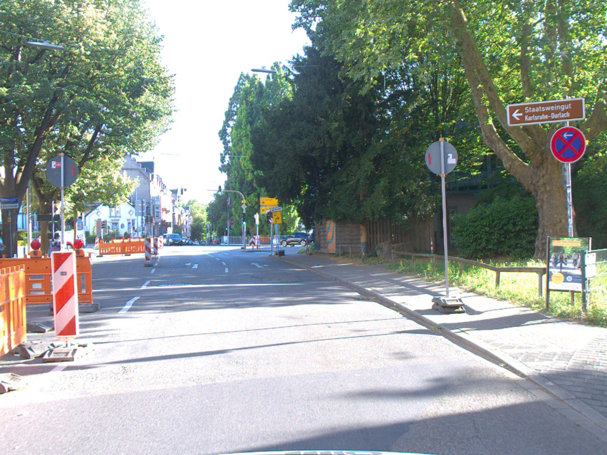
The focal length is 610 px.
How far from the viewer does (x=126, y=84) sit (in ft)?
94.3

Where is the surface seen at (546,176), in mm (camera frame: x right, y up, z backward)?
(8556, 1700, -21544)

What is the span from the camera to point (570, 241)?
21.1 metres

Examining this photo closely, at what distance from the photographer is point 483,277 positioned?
14.2 m

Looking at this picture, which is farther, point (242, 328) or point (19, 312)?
point (242, 328)

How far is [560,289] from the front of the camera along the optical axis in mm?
11565

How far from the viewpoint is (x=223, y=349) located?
791cm

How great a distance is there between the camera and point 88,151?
39143 millimetres

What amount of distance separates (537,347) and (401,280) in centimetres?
927

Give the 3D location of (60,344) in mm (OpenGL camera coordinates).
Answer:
(-3180, -1461, -8008)

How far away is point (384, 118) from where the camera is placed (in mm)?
28919

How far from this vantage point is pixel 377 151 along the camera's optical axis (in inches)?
1116

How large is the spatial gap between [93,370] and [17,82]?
25.6 meters

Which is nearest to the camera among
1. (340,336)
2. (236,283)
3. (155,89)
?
(340,336)

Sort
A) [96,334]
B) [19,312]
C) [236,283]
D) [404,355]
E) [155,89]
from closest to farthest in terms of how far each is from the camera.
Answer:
1. [404,355]
2. [19,312]
3. [96,334]
4. [236,283]
5. [155,89]

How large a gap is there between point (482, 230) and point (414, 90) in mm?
6700

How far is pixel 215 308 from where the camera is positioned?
39.5 ft

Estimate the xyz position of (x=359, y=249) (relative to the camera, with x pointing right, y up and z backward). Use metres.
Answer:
(2.89, -1.09, -31.50)

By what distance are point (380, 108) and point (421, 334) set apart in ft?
71.0

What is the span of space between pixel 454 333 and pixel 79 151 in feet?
108

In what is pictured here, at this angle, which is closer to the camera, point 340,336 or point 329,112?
point 340,336

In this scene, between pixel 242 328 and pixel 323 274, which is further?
pixel 323 274

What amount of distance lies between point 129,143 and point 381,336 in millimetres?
34688
